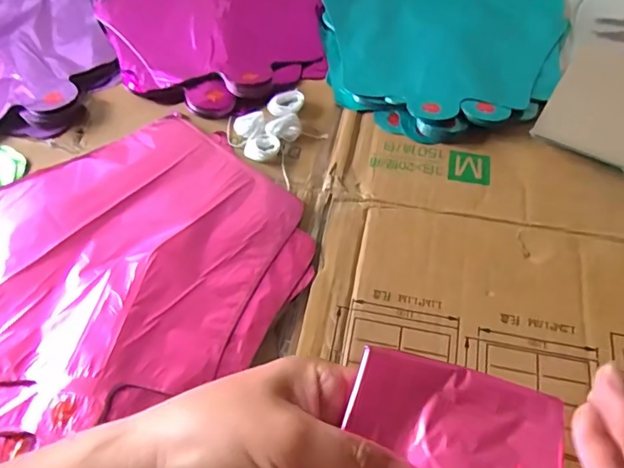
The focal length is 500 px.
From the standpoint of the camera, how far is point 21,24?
53.8cm

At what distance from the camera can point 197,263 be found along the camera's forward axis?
0.36 m

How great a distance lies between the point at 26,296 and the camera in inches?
13.78

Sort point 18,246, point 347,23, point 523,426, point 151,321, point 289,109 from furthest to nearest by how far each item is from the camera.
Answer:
point 347,23 → point 289,109 → point 18,246 → point 151,321 → point 523,426

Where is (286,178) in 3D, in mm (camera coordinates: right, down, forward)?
(-21, -45, 412)

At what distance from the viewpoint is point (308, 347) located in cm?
33.6

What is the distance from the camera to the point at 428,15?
1.715 feet

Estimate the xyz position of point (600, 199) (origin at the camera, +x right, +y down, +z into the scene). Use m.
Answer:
(0.227, -0.027, 0.394)

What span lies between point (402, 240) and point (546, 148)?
0.16m

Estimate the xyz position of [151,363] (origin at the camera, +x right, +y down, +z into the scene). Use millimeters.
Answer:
(-103, 83, 320)

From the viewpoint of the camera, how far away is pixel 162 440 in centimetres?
19.6

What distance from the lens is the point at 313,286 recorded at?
0.36 metres

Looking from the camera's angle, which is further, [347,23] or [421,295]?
[347,23]

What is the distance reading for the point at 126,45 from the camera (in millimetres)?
508

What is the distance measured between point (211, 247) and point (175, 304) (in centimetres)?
5.0

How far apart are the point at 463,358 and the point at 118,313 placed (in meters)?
0.23

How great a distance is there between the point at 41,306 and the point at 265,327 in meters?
0.16

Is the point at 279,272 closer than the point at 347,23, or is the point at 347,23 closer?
the point at 279,272

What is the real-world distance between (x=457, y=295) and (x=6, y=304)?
0.32 m

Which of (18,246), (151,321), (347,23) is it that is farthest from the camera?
(347,23)

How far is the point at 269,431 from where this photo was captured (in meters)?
0.19

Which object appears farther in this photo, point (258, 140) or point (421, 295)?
point (258, 140)

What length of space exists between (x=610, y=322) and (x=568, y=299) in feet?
0.10
